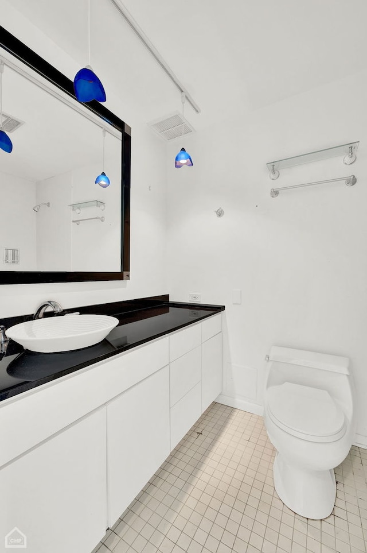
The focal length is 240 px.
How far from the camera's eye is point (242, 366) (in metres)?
2.05

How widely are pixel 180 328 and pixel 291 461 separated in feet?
2.89

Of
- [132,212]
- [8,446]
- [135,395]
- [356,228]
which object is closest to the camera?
[8,446]

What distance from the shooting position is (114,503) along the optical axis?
102 cm

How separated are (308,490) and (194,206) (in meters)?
2.10

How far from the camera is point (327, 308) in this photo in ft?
5.62

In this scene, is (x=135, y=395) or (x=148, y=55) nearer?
(x=135, y=395)

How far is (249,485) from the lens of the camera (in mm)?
1373

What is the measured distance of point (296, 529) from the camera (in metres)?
1.14

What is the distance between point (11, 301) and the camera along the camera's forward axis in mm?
1227

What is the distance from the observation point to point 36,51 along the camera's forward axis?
1295mm

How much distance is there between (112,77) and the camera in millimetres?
1606

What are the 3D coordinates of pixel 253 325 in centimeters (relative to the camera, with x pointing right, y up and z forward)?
(58, -41, 199)

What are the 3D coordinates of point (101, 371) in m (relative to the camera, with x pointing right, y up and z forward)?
(-0.33, -0.38, 0.97)

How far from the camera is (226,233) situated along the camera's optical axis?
82.4 inches

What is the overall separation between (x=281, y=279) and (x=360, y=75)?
4.76ft

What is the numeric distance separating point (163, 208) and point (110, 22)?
1.32 meters

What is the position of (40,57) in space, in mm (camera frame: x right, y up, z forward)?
(-765, 1168, 1281)

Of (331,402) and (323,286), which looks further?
(323,286)

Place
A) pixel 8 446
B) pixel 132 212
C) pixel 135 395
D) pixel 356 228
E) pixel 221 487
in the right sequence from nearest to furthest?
pixel 8 446 → pixel 135 395 → pixel 221 487 → pixel 356 228 → pixel 132 212

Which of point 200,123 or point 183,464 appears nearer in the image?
point 183,464

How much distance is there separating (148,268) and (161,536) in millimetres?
1683

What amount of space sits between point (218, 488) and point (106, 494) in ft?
2.28
